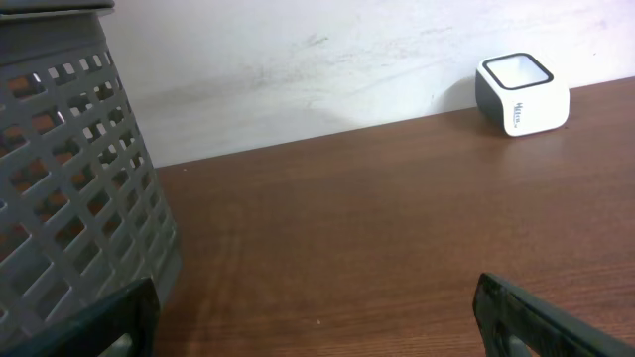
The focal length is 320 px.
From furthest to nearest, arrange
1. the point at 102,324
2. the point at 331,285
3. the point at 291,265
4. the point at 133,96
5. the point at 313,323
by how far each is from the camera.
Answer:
the point at 133,96 > the point at 291,265 > the point at 331,285 > the point at 313,323 > the point at 102,324

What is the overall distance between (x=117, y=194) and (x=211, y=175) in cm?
32.9

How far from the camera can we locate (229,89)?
612 mm

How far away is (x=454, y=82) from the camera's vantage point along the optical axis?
0.577m

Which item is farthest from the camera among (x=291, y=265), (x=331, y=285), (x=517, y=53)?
(x=517, y=53)

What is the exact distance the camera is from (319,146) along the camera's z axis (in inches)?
23.57

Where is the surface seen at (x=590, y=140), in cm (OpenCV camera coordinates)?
(36.3, -5.2, 42.6)

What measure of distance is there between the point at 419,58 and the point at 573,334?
567 mm

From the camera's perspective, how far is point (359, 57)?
0.566m

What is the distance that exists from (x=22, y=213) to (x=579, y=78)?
29.82 inches

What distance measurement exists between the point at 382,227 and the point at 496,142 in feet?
0.792

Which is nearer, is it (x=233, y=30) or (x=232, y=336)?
(x=232, y=336)

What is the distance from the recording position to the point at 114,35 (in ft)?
1.889

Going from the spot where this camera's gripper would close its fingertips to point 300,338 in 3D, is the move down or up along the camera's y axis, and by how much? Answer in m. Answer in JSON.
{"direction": "down", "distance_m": 0.103}

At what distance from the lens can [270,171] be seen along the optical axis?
0.561m

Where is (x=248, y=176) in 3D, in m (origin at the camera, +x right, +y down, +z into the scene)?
(-0.123, -0.006, 0.561)

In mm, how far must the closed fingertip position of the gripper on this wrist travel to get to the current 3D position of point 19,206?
194

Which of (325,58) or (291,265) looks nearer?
(291,265)

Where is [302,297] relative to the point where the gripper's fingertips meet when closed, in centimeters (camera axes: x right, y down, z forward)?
(-1.6, 8.1, 21.8)

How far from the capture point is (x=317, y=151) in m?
0.584

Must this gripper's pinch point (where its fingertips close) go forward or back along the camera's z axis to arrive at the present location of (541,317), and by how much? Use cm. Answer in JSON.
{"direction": "back", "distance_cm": 2.7}

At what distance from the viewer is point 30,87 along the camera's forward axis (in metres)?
0.201

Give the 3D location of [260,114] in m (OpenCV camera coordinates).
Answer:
(-0.116, -0.127, 0.633)

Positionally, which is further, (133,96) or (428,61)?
(133,96)

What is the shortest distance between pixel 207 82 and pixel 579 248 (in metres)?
0.602

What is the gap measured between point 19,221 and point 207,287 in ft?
0.657

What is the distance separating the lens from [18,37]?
0.191 metres
